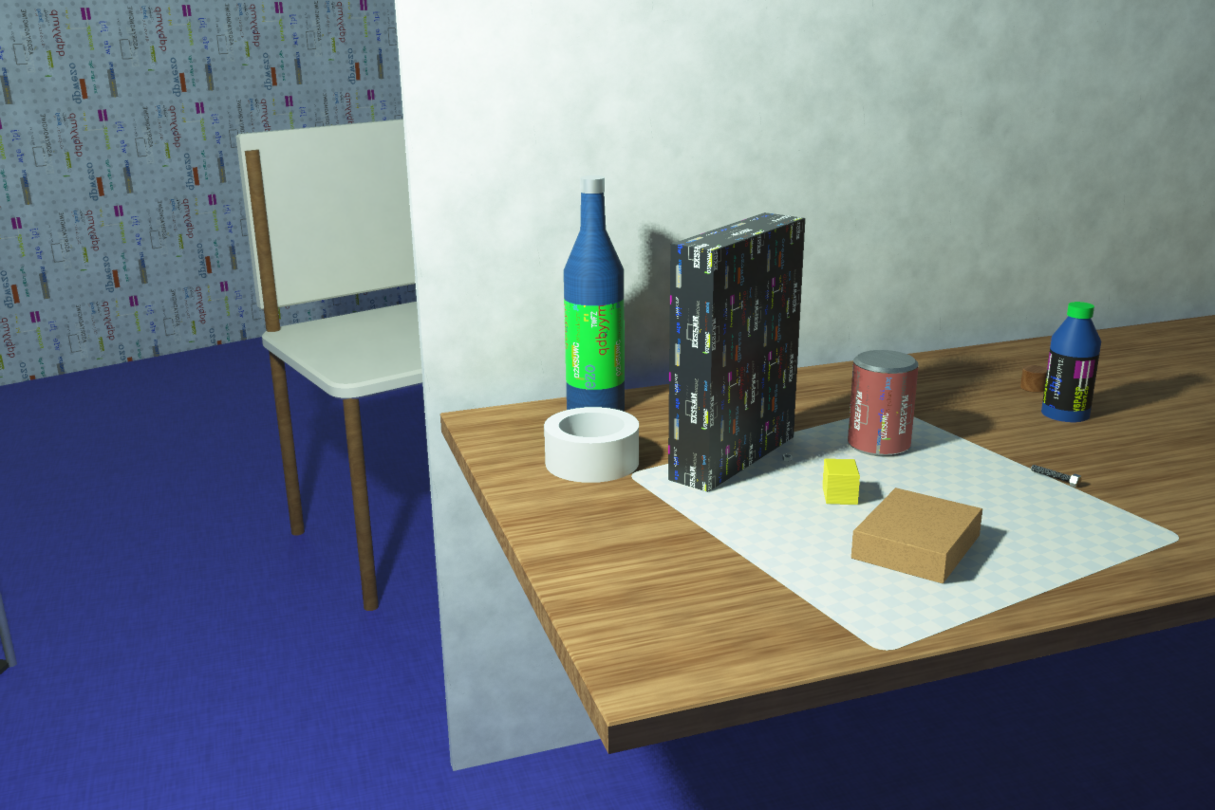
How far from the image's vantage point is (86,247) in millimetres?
3383

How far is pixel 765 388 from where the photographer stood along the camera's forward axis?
1.306m

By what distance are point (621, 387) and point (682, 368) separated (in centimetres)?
25.0

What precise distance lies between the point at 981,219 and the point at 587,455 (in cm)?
79.7

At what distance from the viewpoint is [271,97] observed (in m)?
3.568

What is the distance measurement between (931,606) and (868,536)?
95 millimetres

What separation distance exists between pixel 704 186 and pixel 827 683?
80.4 centimetres

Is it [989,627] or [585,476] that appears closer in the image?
[989,627]

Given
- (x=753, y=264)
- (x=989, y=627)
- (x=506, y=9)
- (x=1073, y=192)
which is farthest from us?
(x=1073, y=192)

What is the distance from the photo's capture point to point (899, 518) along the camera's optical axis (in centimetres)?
112.1

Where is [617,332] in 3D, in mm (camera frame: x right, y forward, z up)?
(13, 1430, 91)

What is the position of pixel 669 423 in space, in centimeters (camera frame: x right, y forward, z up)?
(6.9, 125.5, -2.0)

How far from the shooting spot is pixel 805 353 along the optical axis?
1.682 m

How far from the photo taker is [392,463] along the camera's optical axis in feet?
9.219

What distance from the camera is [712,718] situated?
0.905 metres

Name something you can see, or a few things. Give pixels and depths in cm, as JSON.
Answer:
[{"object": "box", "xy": [733, 346], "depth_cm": 122.6}]

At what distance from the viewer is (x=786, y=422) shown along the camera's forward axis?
136.7 cm

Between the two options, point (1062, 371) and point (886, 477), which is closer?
point (886, 477)
